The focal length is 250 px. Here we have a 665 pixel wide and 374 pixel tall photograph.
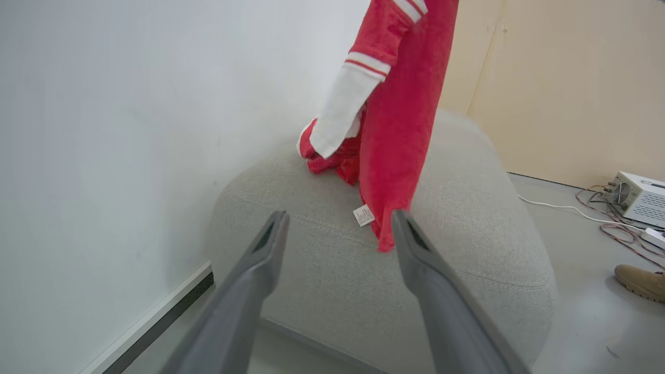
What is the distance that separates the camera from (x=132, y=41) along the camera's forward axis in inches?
13.66

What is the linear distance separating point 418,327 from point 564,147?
1496 mm

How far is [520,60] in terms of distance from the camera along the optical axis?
1138mm

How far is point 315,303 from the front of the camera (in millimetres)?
393

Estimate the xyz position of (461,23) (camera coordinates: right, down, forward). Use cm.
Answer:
(59.2, -80.3, 112.8)

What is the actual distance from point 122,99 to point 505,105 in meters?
1.506

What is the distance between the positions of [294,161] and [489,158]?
1.527ft

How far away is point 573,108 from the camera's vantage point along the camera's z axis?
117.1cm

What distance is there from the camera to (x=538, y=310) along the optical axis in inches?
12.39

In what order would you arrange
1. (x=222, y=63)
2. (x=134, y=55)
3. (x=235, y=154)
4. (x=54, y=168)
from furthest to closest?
(x=235, y=154) > (x=222, y=63) > (x=134, y=55) > (x=54, y=168)

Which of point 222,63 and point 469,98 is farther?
point 469,98

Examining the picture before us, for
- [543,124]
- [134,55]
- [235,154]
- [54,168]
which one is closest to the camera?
[54,168]

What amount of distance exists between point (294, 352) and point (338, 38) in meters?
1.061

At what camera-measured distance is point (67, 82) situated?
0.292 meters

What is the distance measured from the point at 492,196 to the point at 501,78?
109.3cm

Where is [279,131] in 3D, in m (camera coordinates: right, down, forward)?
(-0.160, -0.204, 0.770)

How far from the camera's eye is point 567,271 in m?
0.796

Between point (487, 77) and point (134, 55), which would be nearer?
point (134, 55)

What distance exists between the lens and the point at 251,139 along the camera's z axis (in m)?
0.656

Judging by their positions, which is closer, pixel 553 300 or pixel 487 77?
pixel 553 300

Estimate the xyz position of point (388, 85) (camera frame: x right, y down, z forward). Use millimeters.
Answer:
(63, -126, 281)

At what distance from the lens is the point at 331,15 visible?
86.8cm

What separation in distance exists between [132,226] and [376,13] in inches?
18.81
